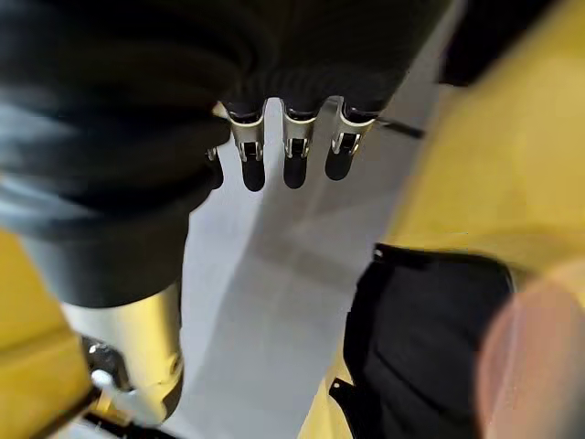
The surface at 335,55 nearer to the lens than the surface at 173,80?
Options: No | Yes
No
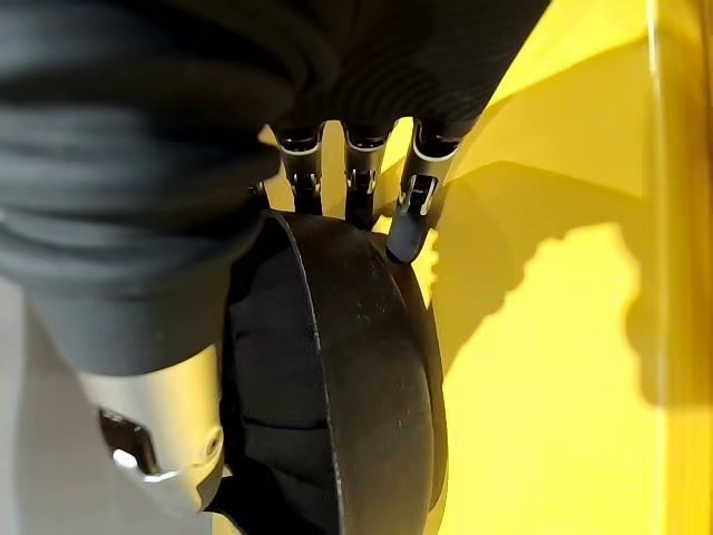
The surface at 481,135 nearer to the lens than the surface at 628,167?
Options: Yes | No
No
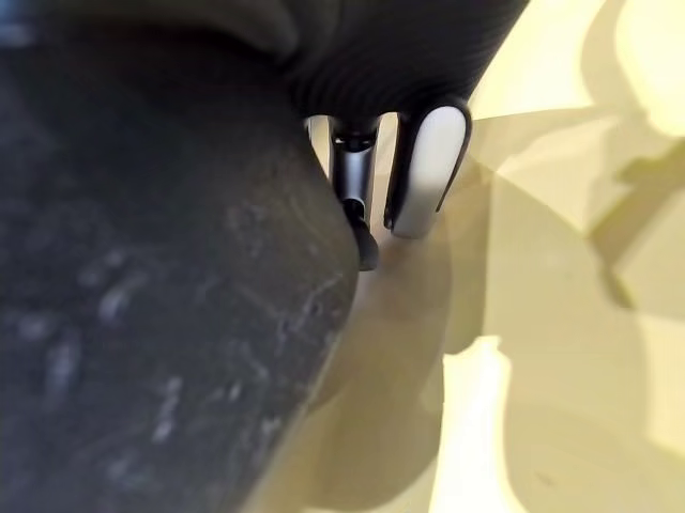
The surface at 532,464 nearer to the lens than the surface at 534,142?
Options: Yes | No
Yes
